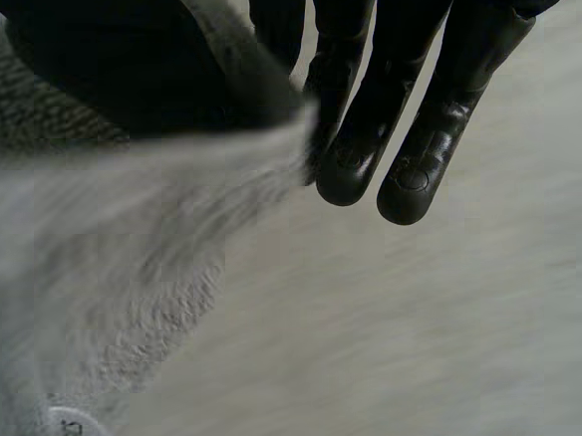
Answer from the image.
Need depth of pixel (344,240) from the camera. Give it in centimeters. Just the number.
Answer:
54.6
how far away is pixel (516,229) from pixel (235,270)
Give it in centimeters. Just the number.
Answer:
40.1
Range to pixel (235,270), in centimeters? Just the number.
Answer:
53.0
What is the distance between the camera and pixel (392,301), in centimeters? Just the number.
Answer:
54.4
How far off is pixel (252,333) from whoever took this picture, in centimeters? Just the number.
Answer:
52.7
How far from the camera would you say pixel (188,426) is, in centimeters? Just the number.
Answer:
51.0
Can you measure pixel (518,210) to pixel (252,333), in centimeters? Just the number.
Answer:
41.4
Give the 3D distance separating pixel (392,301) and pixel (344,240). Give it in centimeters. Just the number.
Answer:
10.6
